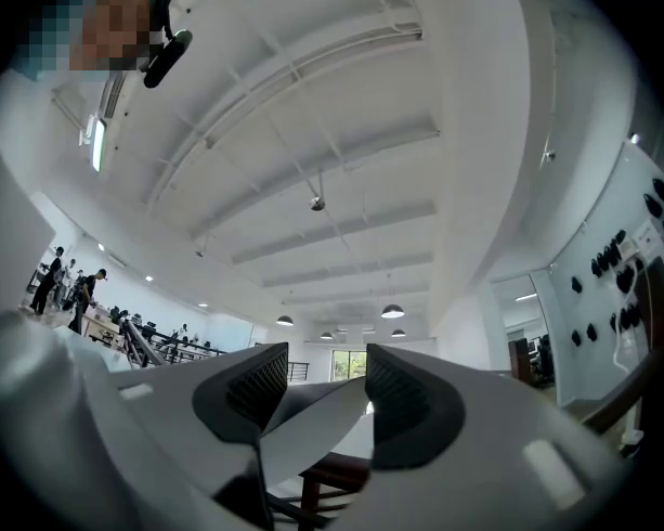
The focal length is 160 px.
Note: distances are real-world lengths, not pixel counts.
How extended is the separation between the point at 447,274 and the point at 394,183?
2.249 meters

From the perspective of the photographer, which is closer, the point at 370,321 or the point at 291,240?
the point at 291,240

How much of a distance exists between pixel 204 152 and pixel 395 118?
9.393ft

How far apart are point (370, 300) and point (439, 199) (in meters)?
4.097

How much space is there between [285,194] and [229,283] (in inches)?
147.90

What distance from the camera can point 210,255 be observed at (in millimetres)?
4157

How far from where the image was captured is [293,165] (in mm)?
2363

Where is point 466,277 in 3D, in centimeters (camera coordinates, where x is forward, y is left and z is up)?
(223.4, -215.3, -20.2)

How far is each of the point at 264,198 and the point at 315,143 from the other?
1.310 m

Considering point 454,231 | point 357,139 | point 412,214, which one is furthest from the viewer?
point 412,214

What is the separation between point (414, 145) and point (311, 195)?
1879 mm

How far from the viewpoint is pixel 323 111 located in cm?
164.1

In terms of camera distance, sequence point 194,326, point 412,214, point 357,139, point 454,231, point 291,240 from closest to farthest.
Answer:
point 357,139 < point 454,231 < point 412,214 < point 291,240 < point 194,326

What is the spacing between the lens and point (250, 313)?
5.269 m

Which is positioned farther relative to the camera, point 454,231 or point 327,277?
point 327,277

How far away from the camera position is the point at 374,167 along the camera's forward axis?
2.347 metres

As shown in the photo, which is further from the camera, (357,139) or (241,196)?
(241,196)

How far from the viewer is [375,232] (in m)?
3.520

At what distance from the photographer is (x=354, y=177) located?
2.522m

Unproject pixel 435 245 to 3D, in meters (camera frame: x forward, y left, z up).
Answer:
(3.652, -2.545, 0.484)

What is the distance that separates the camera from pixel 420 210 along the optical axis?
2.974 meters

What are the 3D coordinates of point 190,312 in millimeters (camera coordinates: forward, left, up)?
(4856, 5320, -1802)

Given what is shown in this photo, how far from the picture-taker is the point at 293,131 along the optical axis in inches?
73.45
